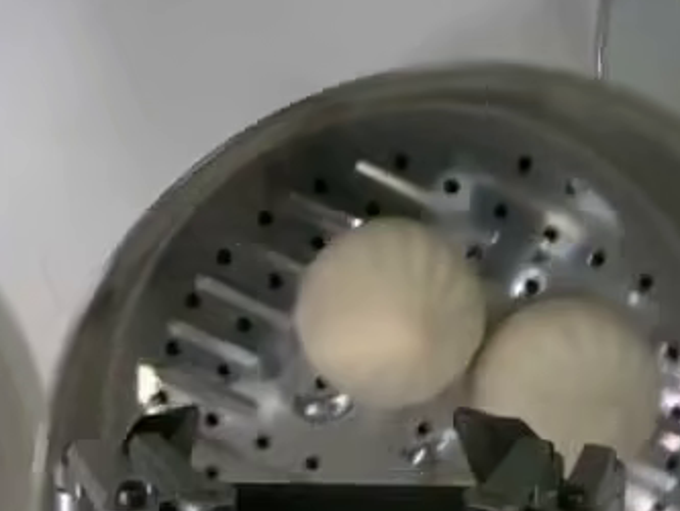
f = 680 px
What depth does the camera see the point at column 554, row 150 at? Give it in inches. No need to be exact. ~12 in
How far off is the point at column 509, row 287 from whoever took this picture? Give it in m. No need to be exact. ~0.30 m
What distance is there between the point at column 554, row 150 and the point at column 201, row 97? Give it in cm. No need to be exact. ~23 cm
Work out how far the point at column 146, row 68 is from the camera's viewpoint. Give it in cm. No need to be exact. ~42 cm
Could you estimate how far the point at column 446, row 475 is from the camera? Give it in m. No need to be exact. ~0.31 m
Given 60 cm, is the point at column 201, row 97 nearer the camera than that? yep
